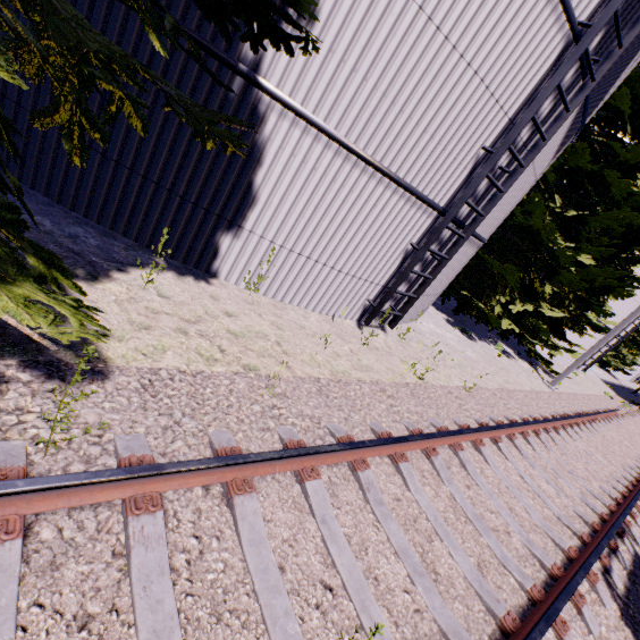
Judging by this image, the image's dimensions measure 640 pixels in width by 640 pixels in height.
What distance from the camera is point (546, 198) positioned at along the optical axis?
1222cm

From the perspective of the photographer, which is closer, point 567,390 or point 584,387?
point 567,390

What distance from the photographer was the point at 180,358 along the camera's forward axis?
4.10 meters

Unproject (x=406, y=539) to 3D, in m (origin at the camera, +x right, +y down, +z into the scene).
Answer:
(0.86, 2.19, 3.61)

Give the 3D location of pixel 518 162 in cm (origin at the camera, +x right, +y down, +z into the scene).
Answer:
(351, -279, 655)

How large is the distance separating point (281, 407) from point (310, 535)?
4.71 feet

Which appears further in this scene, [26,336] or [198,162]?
[198,162]

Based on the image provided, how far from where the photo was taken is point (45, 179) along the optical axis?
5016 millimetres

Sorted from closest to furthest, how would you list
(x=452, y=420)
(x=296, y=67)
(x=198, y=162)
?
(x=296, y=67) → (x=198, y=162) → (x=452, y=420)

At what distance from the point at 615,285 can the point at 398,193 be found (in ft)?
38.9

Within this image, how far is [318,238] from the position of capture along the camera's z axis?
242 inches

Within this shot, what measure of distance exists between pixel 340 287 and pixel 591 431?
982 centimetres

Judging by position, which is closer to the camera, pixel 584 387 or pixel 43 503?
pixel 43 503

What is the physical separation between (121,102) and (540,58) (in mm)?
6054

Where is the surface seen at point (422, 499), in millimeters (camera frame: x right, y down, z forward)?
(1193, 2101, 4233)

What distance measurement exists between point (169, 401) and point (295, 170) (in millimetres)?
3700

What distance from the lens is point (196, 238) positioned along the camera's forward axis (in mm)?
5610

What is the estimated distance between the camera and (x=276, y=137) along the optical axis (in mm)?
5050

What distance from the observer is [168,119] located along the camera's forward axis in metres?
4.74

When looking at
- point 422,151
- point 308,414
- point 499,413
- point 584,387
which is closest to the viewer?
point 308,414

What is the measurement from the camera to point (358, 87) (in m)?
4.92

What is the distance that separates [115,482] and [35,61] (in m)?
3.29

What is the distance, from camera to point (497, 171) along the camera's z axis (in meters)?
7.06
